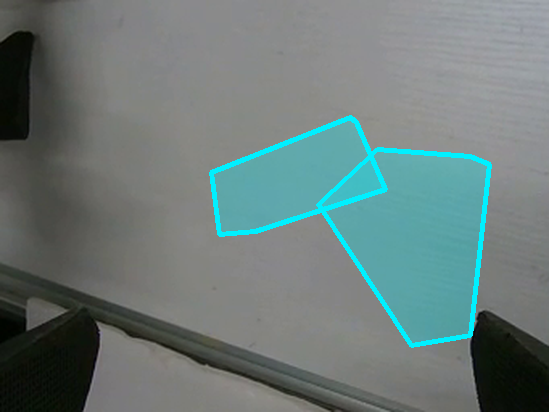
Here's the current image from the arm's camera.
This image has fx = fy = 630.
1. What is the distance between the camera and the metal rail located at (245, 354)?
16.9 in
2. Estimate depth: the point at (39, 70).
19.1 in
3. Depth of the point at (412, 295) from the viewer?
14.4 in
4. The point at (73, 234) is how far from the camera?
19.3 in
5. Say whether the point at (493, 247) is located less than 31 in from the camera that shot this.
yes
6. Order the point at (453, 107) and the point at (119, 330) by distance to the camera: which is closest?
the point at (453, 107)
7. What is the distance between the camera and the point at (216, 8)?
16.0 in
